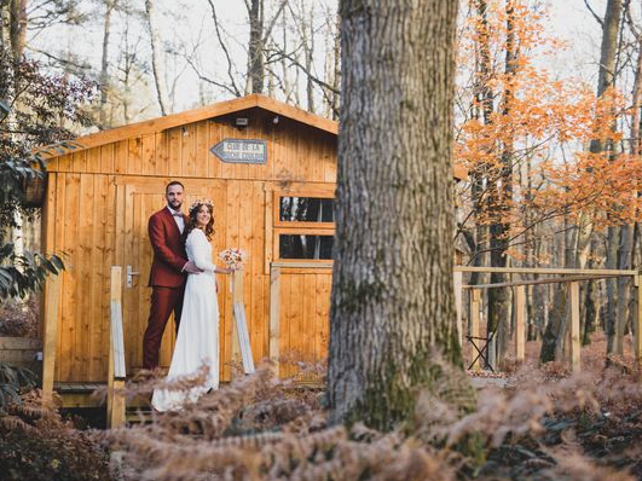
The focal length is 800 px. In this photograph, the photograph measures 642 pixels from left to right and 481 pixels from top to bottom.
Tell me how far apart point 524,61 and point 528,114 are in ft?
4.14

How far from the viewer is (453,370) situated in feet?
12.0

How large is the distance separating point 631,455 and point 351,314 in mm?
1380

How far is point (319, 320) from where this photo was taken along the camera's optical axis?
33.9 ft

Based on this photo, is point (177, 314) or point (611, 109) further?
point (611, 109)

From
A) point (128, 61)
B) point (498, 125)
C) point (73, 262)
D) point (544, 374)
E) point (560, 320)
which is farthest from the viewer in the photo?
point (128, 61)

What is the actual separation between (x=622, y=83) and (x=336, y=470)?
31.3 meters

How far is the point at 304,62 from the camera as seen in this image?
27.2 meters

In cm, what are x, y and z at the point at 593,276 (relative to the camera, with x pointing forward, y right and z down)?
(939, 321, 42)

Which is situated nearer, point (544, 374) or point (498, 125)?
point (544, 374)

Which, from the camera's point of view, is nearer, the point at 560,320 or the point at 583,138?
the point at 583,138

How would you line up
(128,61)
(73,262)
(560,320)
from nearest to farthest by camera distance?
(73,262)
(560,320)
(128,61)

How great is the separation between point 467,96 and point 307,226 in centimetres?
752

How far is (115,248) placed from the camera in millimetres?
9869

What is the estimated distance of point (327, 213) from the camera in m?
10.5

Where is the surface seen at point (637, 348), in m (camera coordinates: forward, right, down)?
(9.38, 3.73, 1.27)

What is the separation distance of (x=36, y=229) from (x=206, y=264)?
26637 millimetres

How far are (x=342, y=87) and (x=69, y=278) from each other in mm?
6614

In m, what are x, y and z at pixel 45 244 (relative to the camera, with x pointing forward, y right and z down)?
(9.88, -3.39, 0.05)

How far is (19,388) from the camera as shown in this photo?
21.4ft

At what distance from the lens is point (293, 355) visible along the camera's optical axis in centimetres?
525

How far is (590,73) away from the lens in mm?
29779

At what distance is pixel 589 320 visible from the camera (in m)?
23.7
